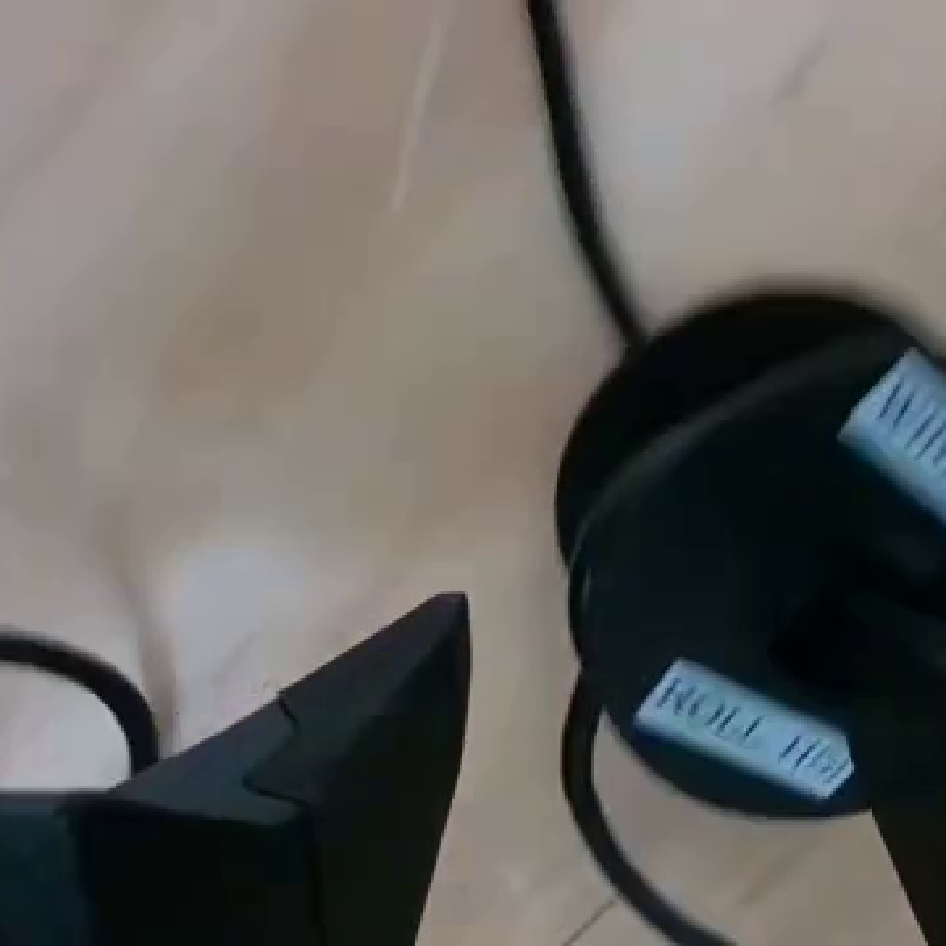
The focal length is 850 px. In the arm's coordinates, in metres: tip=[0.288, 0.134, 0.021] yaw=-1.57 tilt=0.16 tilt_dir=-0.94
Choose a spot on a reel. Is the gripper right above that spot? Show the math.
Reel: pixel (829, 618)
Spot straight below the gripper: (641, 628)
Offset right in the image ≈ 0.022 m
Offset up in the image ≈ 0.003 m
Image right, in the arm's axes = (cos(yaw), sin(yaw)) = (cos(-1.57), sin(-1.57)) = (0.001, -1.000)
Image up, in the arm's axes = (-sin(yaw), cos(yaw)) = (1.000, 0.001)
Move = offset right × image right + offset up × image up = 0.022 × (0.001, -1.000) + 0.003 × (1.000, 0.001) = (0.003, -0.022) m
Goal = tip + move = (0.288, 0.134) + (0.003, -0.022) = (0.291, 0.112) m
Distance to move = √(0.003² + (-0.022)²) = 0.022 m
Lined up (within 0.02 m)? 0.022 ≥ 0.02, so no
